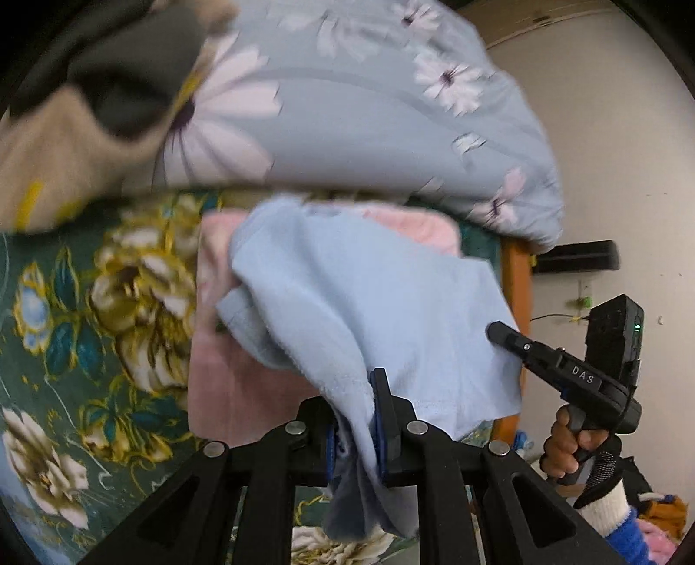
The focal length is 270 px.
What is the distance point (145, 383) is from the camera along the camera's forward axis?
0.182 meters

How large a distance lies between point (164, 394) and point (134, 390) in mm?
32

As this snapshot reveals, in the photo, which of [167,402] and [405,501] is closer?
[405,501]

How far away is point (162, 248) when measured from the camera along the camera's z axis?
0.630 ft

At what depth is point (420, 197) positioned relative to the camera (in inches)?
11.42

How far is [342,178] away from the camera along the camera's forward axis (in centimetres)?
23.6

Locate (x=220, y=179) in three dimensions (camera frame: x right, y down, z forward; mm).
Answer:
(-113, -106, 192)

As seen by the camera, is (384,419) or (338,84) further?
(338,84)

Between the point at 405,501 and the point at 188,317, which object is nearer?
the point at 405,501

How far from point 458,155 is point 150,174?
0.335 m

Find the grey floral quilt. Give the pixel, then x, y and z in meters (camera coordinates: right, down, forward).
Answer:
[356,109], at (0.005, -0.189, 0.211)

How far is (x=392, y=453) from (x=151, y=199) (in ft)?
0.871

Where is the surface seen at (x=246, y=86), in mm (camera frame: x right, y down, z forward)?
(-89, -184, 158)

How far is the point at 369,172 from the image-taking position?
0.785 ft

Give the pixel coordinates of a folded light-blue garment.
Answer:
(382, 304)

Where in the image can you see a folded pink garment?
[243,383]

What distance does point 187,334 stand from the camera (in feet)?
0.674

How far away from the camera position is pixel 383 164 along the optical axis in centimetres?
23.9

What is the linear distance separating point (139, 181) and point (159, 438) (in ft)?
0.774

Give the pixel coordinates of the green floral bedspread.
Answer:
(74,339)

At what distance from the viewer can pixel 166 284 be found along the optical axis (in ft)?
0.640
